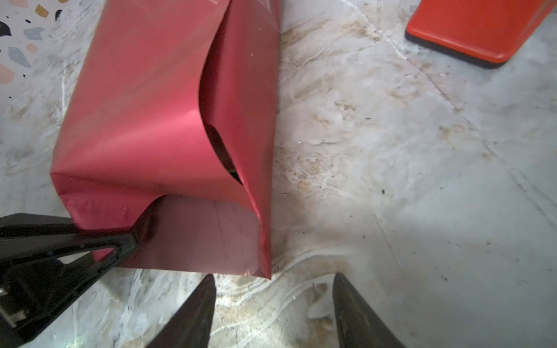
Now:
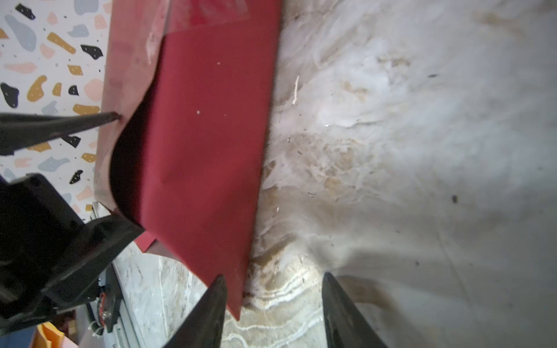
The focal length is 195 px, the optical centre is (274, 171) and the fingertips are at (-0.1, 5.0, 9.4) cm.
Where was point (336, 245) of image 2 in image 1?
[307, 232]
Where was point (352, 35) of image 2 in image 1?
[318, 85]
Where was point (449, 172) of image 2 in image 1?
[379, 176]
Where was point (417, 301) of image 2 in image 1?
[365, 263]
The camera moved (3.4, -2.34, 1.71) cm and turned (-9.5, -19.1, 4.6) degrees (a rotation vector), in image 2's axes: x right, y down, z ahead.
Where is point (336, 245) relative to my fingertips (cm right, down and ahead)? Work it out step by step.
In image 1: (307, 232)
Lens distortion: small
Corrected for the turn = (307, 232) rotated by (9.5, 19.1, -4.6) degrees = (382, 197)
Disparity in y = 197 - 245 = -48 px
Pixels from centre = 197 - 171 = 26 px
Depth = (focal length · move down - pixels from centre · move ahead) / disparity = (195 · (-2.34) - 26 · 1.71) / (-48) = (-456.3 - 44.46) / (-48) = -500.76 / (-48) = 10.4 cm
Right of the camera ≈ 3.3 cm
Down from the camera ≈ 3.7 cm
Offset = (right, down, depth) - fingertips = (3.3, 3.7, 10.4) - (-0.1, 5.0, 9.4) = (3.4, -1.3, 1.0) cm
Would the fingertips close on that exact spot? maybe
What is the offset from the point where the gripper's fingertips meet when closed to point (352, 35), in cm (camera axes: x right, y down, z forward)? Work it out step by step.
In image 1: (318, 85)
Lens distortion: small
Corrected for the turn = (318, 85) rotated by (9.5, 19.1, -4.6) degrees = (393, 18)
Disparity in x = 393 - 352 = 41 px
Pixels from centre = 393 - 274 = 119 px
Depth = (focal length · move right - pixels from centre · move ahead) / disparity = (195 · 3.4 - 119 · 1.71) / 41 = (663 - 203.49) / 41 = 459.51 / 41 = 11.2 cm
Right of the camera ≈ 4.5 cm
Down from the camera ≈ -7.3 cm
Offset = (right, down, depth) - fingertips = (4.5, -7.3, 11.2) - (-0.1, 5.0, 9.4) = (4.6, -12.3, 1.8) cm
Would the fingertips close on that exact spot? no
